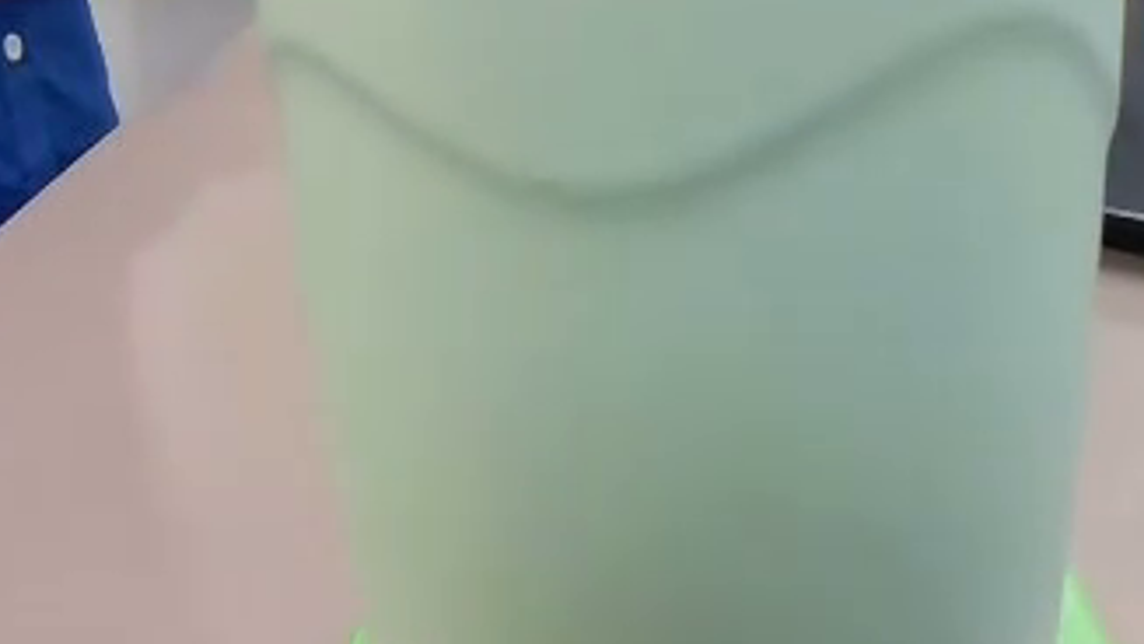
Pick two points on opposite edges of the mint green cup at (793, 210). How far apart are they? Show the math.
Actual span ≈ 5.3 cm
Opposite edges: (299, 210), (1096, 210)
Span in the image = 1096 - 299 = 797 px
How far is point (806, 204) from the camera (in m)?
0.069
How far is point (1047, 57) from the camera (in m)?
0.075
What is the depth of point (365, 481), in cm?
8.3
